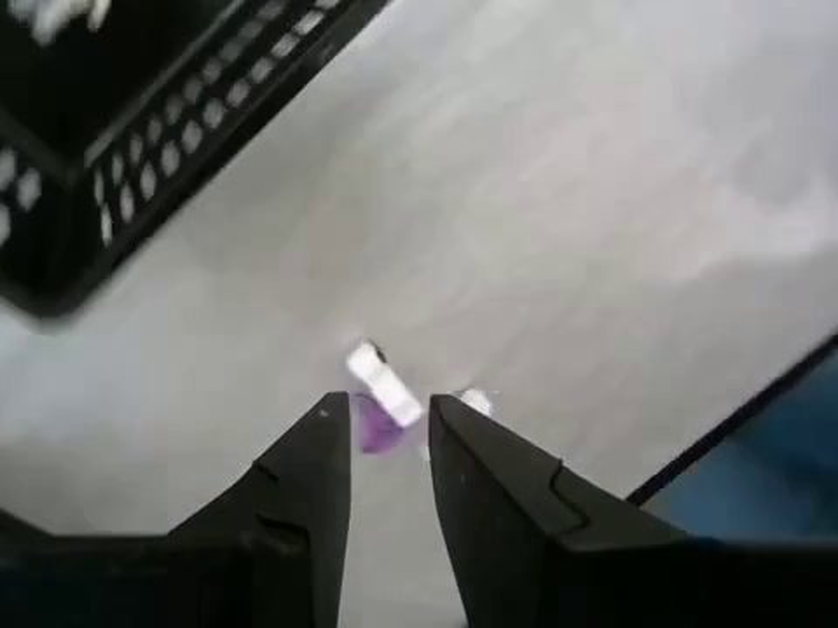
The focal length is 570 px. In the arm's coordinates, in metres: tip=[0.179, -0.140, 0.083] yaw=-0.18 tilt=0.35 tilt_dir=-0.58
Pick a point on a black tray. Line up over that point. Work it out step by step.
Black tray: at (23, 149)
Spot straight below the gripper: (283, 255)
Offset right in the image ≈ -0.067 m
Offset up in the image ≈ 0.041 m
Image right, in the arm's axes = (cos(yaw), sin(yaw)) = (cos(-0.18), sin(-0.18)) = (0.984, -0.179)
Image up, in the arm's axes = (-sin(yaw), cos(yaw)) = (0.179, 0.984)
Move = offset right · image right + offset up · image up = -0.067 · (0.984, -0.179) + 0.041 · (0.179, 0.984) = (-0.059, 0.052) m
Goal = tip + move = (0.179, -0.140) + (-0.059, 0.052) = (0.120, -0.088) m
Distance to move = √((-0.059)² + 0.052²) = 0.079 m
Already lined up (within 0.02 m)? 0.079 ≥ 0.02, so no
